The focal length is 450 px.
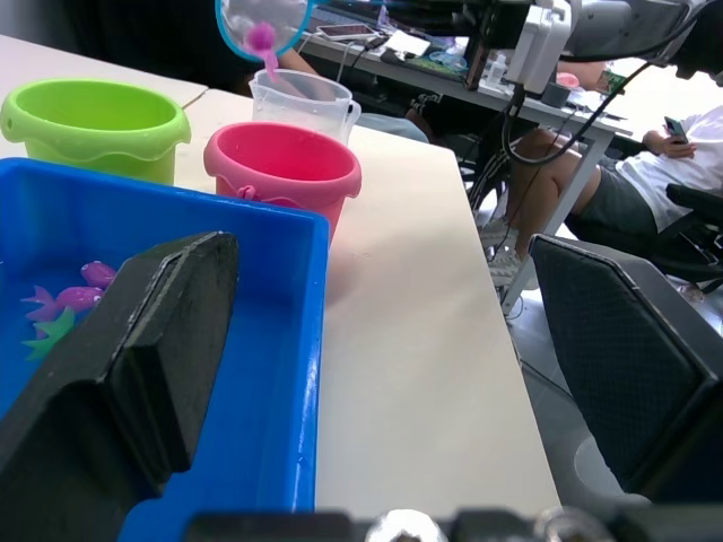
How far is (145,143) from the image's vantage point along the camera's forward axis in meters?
0.300

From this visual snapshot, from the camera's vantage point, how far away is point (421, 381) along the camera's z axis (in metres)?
0.302

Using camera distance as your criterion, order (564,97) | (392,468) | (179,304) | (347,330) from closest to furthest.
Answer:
(179,304), (392,468), (347,330), (564,97)

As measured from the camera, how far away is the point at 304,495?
148 mm

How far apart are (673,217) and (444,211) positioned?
43.02 inches

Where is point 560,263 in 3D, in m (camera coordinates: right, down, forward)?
(0.039, -0.002, 0.086)

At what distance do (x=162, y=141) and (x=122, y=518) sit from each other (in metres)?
0.294

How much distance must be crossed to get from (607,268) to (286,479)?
0.126 metres

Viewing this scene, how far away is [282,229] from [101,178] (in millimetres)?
116

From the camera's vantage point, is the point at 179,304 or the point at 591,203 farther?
the point at 591,203

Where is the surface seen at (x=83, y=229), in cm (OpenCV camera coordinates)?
(-18.3, -2.8, 29.0)

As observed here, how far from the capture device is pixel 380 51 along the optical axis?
110.2 centimetres

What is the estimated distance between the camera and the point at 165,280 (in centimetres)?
6.7

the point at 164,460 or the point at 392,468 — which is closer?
the point at 164,460

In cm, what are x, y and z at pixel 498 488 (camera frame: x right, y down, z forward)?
(7.9, 12.3, 25.0)

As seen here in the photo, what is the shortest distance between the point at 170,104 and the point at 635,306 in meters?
0.353

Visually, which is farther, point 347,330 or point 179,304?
point 347,330

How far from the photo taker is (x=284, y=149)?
1.238ft

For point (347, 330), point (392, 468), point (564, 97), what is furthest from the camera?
point (564, 97)

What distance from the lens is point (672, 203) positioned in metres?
1.235

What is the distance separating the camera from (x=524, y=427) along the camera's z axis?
291mm

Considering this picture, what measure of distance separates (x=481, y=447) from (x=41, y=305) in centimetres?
27.6

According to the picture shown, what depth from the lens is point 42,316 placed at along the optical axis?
0.250 m
